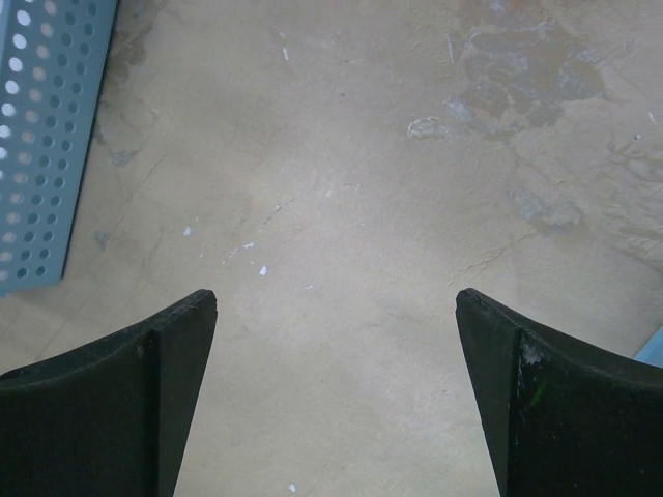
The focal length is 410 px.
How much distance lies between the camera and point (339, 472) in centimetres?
29.3

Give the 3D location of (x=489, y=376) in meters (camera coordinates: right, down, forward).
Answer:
(0.044, 0.035, 0.117)

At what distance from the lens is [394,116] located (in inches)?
10.65

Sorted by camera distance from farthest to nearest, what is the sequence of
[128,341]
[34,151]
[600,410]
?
[34,151] → [128,341] → [600,410]

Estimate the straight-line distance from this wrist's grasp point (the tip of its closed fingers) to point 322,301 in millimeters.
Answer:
142

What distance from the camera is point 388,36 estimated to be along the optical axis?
0.269 meters

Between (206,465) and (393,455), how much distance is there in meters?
0.153

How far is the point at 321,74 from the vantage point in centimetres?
28.2

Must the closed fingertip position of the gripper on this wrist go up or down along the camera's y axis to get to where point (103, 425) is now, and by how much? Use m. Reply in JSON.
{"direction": "down", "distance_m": 0.018}

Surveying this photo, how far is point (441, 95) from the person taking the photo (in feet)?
0.858

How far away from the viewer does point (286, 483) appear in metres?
0.305

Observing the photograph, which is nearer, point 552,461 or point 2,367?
point 552,461

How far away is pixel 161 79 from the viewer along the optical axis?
317 mm

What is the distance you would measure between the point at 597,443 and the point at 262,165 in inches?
10.56

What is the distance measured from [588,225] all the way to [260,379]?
0.246 meters

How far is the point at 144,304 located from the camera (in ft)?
1.089

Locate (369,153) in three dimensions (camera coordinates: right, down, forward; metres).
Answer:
(0.021, -0.068, 0.276)

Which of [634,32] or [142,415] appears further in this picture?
[634,32]

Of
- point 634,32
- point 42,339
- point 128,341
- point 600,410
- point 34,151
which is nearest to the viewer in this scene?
point 600,410

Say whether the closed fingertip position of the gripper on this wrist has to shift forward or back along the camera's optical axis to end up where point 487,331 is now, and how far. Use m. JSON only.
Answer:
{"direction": "back", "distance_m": 0.031}

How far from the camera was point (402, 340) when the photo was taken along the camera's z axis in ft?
0.905

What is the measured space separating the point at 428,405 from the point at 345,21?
10.53 inches

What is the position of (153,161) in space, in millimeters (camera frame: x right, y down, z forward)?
(-147, -74, 323)

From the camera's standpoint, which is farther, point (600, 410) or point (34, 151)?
point (34, 151)

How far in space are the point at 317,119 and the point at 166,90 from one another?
0.129 metres

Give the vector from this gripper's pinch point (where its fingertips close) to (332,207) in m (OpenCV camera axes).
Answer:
(-0.003, -0.048, 0.135)

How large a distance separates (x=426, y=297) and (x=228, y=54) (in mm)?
229
